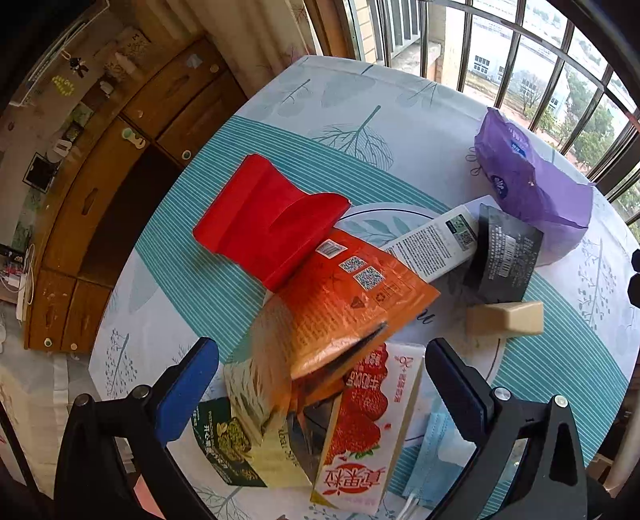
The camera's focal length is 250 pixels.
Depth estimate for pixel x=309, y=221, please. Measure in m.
Roughly 0.184 m.
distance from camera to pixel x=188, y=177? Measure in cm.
Estimated at 27.3 cm.
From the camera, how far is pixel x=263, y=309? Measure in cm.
Approximately 19.6 cm.
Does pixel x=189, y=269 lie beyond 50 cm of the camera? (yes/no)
no
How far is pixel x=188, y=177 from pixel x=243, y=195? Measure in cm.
About 14.8 cm.
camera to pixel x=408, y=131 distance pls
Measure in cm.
It's roughly 21.7 cm from the lens.
